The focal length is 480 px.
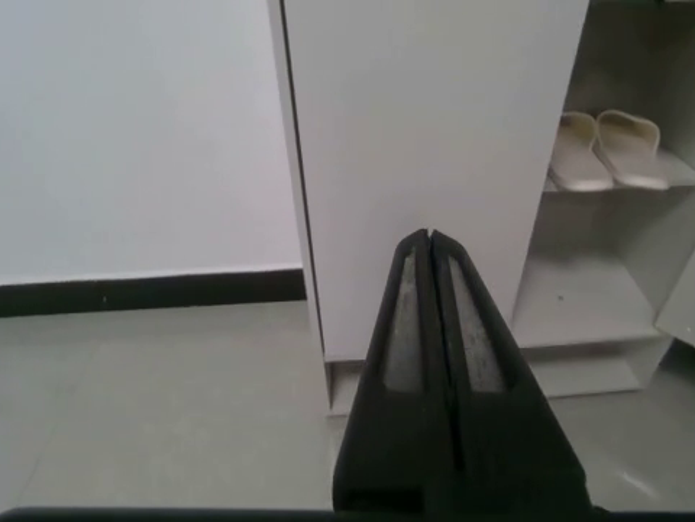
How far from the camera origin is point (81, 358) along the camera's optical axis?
0.859m

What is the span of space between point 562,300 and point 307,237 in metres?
0.445

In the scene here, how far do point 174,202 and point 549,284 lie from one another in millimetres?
620

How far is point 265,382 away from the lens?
2.626 ft

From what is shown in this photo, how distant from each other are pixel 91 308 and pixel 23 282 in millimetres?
116

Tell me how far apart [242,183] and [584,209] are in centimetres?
59.6

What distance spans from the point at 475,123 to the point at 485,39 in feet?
0.239

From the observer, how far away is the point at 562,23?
0.383 metres

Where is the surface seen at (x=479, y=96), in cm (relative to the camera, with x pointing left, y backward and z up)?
(-11.9, -41.7, 14.7)

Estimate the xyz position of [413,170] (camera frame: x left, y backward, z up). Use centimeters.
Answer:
(-6.5, -45.9, 8.8)

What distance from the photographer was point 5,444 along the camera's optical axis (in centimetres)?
75.9

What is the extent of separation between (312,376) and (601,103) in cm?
63.9

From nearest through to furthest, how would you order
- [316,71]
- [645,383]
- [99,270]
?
1. [316,71]
2. [645,383]
3. [99,270]

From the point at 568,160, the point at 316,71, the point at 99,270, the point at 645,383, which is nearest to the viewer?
the point at 316,71

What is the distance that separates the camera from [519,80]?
0.409 metres

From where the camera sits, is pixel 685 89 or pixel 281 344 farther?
pixel 281 344

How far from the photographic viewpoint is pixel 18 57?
0.665 meters

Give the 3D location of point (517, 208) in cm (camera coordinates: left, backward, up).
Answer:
(-18.3, -49.7, 5.7)

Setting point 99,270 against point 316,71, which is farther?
point 99,270

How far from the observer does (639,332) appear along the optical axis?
0.654 metres

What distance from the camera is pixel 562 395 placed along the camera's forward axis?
72.8 centimetres

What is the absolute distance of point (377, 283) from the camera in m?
0.547

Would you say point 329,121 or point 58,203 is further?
point 58,203
